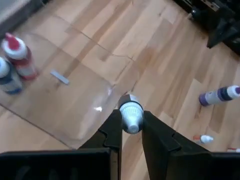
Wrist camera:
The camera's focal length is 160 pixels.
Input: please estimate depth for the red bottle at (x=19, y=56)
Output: 229mm
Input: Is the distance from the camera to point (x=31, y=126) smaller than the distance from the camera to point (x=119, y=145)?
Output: no
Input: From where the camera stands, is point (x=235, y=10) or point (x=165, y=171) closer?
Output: point (x=165, y=171)
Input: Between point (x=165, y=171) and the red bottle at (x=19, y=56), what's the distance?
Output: 244mm
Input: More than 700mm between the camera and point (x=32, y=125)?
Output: no
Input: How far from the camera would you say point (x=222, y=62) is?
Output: 512mm
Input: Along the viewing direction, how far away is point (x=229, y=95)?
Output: 364mm
